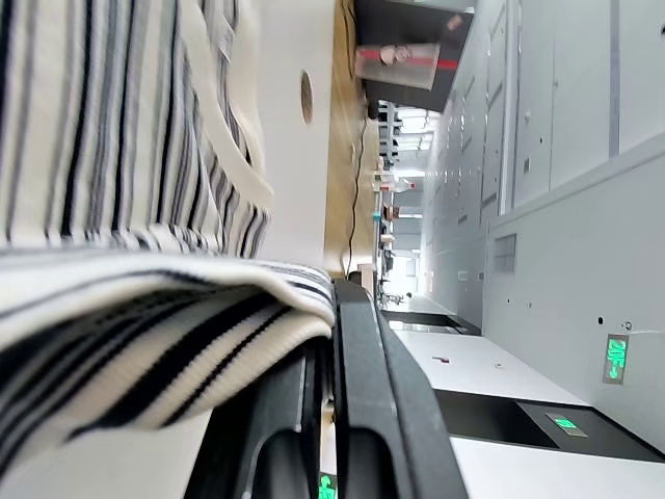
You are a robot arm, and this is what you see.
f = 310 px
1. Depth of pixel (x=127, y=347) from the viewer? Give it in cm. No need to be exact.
7 cm.
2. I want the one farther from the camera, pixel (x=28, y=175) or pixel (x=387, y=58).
Pixel (x=387, y=58).
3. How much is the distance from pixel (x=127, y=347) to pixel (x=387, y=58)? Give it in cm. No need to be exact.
81 cm.
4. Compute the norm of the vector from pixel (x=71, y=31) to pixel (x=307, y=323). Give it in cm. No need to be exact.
10 cm.
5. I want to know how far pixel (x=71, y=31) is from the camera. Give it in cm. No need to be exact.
8 cm.
